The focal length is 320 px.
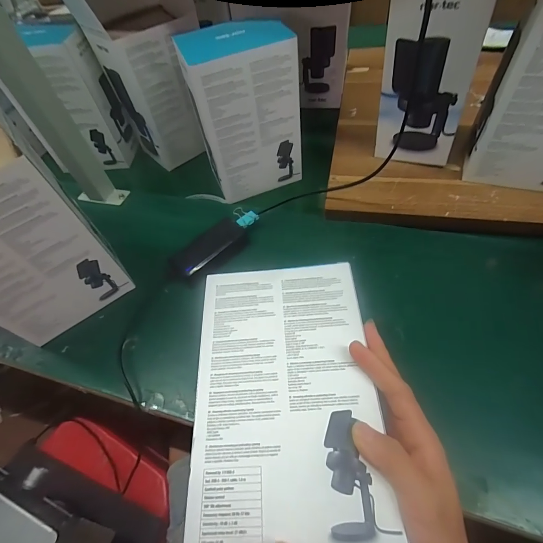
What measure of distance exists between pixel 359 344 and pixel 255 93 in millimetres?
373

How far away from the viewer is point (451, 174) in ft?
1.682

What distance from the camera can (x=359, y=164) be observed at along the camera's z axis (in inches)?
24.30

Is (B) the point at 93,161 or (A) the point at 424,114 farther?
(B) the point at 93,161

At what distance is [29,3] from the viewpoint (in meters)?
1.714

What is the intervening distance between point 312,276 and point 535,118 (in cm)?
36.5

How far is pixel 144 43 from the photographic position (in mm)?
491

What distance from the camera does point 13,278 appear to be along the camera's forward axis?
0.356m

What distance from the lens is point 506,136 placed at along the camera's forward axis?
428 mm

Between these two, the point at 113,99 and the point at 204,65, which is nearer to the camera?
the point at 204,65

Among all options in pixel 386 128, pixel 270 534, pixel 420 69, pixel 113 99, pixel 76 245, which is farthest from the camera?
pixel 113 99

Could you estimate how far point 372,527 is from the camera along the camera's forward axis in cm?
20.7

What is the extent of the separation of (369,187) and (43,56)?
0.568 metres

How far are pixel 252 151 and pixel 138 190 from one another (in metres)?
0.345

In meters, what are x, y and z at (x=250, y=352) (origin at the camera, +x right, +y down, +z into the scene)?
(-0.019, 0.072, 0.279)

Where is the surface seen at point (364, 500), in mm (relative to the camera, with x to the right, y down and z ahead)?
(63, 156, 215)

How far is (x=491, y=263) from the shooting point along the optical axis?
1.437ft

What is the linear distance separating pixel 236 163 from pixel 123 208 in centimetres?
24.2

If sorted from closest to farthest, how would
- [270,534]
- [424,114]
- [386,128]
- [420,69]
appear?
[270,534] → [420,69] → [424,114] → [386,128]

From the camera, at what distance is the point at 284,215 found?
516mm

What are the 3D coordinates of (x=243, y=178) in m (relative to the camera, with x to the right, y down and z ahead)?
(-0.048, -0.162, 0.548)

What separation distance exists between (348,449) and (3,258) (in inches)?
15.33
